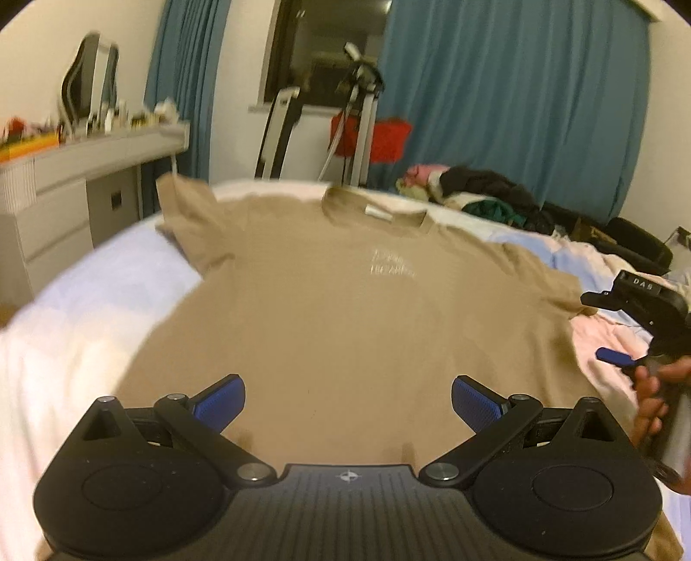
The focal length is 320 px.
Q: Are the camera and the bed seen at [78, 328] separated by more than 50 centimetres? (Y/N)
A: N
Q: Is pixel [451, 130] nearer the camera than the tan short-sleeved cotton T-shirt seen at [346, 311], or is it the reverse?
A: the tan short-sleeved cotton T-shirt seen at [346, 311]
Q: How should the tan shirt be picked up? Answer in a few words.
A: Pinch a fold and lift gently.
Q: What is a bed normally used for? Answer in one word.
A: Sleeping
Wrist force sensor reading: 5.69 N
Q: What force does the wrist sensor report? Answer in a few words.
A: 5.69 N
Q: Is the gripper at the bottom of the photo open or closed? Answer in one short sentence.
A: The gripper is open.
